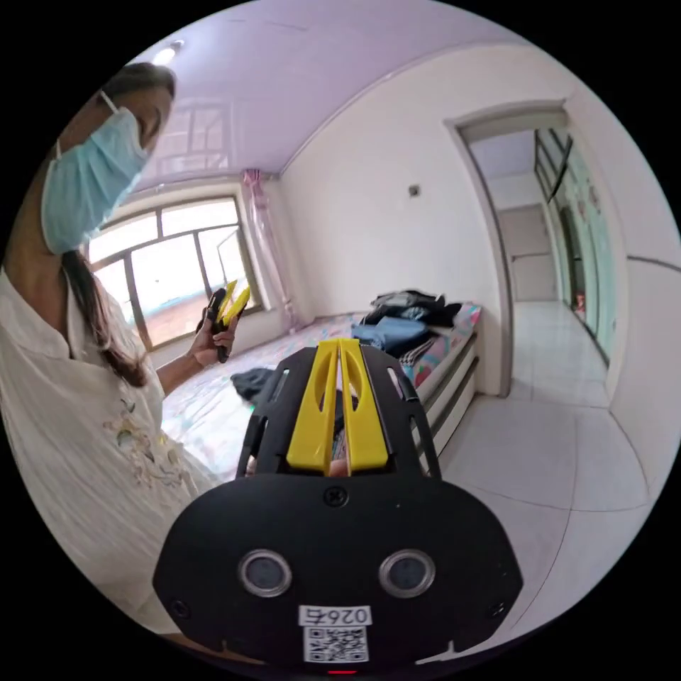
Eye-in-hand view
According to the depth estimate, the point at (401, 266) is 1.4 meters from the camera.
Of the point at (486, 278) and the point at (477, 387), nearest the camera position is the point at (486, 278).
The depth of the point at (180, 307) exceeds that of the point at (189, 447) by 1.2 meters.
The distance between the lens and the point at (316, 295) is 2.3 meters.
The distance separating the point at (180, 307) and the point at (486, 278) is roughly 2.7 meters.
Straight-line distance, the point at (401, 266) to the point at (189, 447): 1.6 meters.
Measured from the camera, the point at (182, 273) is 1.7 meters away.
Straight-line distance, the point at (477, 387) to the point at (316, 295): 1.9 meters.
